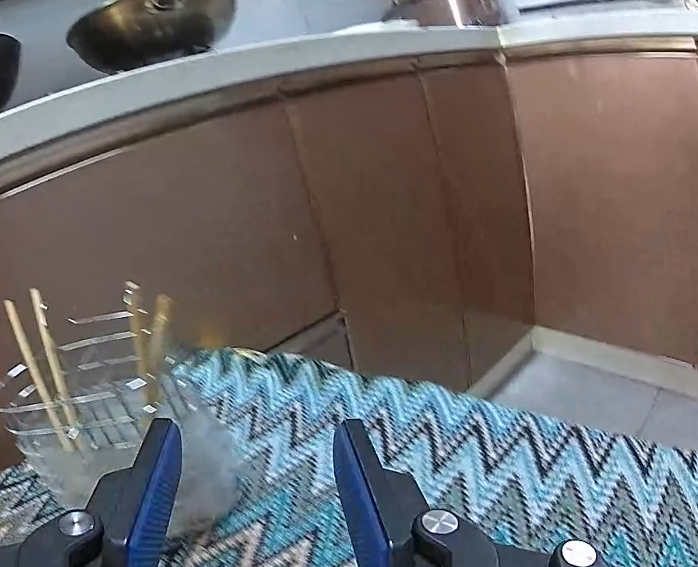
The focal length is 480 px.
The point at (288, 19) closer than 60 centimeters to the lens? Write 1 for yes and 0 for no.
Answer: 0
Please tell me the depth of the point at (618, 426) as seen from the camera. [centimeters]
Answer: Around 90.4 centimeters.
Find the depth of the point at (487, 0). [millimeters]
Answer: Around 1236 millimeters.
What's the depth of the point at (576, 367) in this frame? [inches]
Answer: Around 44.2 inches.
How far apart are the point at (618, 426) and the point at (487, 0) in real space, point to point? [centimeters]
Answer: Around 120.1 centimeters.
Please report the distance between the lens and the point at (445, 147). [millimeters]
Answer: Around 828 millimeters.
